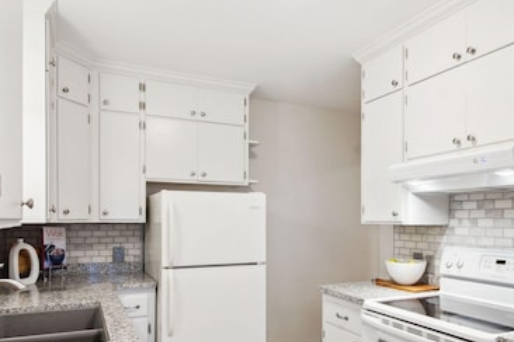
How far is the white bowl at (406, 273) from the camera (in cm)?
256.2
